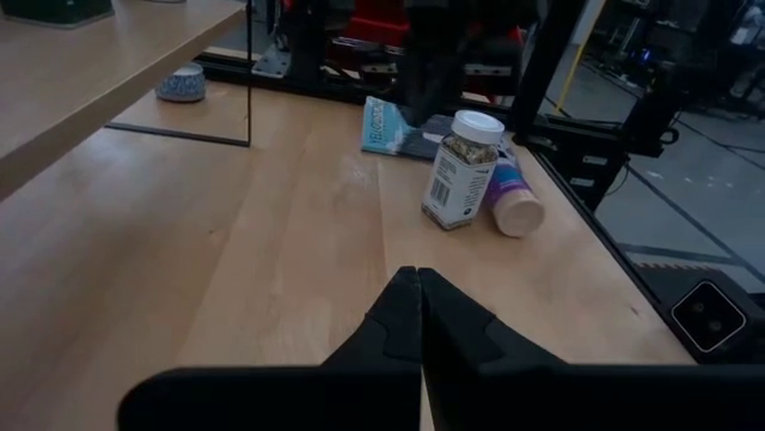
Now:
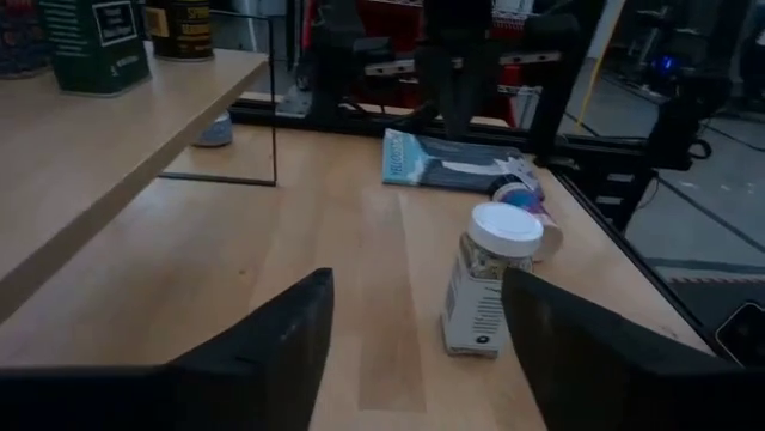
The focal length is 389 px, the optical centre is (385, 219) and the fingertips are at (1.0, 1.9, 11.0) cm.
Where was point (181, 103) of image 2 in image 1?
[147, 42]
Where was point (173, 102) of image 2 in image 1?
[139, 40]
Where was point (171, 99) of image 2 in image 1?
[136, 37]
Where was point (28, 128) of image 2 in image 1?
out of view
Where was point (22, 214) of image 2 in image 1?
out of view
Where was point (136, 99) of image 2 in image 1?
[96, 34]
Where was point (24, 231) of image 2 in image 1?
out of view
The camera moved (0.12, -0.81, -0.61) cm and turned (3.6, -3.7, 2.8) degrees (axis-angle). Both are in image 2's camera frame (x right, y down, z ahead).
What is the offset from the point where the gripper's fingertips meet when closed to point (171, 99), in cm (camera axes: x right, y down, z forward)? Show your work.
In image 1: (136, 37)
Lens distortion: small, but there's too little parallax to triangulate reliably
Depth ≈ 24.0 cm
Right of the camera ≈ -13.4 cm
Down from the camera ≈ -7.4 cm
From the fingertips = (right, down, depth) - fingertips = (-13.4, -7.4, 24.0) - (1.0, 1.9, 11.0) = (-14.4, -9.3, 13.0) cm
Between the fingers? no
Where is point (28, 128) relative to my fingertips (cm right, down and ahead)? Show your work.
In image 1: out of view, so can't triangulate
Depth ≈ 18.1 cm
Right of the camera ≈ -16.9 cm
Down from the camera ≈ -4.3 cm
From the fingertips = (right, down, depth) - fingertips = (-16.9, -4.3, 18.1) - (1.0, 1.9, 11.0) = (-17.9, -6.2, 7.1) cm
Between the fingers? no
